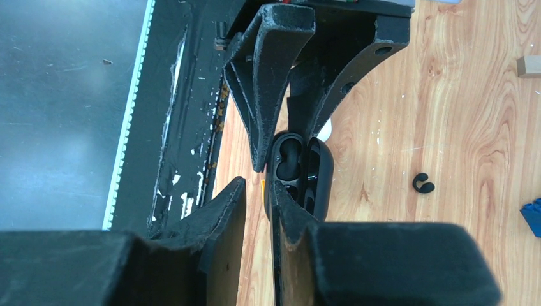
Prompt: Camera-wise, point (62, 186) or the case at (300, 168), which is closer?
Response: The case at (300, 168).

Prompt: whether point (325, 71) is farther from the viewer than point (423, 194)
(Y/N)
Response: N.

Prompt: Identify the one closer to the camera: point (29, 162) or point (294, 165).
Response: Point (294, 165).

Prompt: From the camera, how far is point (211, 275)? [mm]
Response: About 67 mm.

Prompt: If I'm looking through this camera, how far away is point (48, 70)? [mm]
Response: About 398 mm.

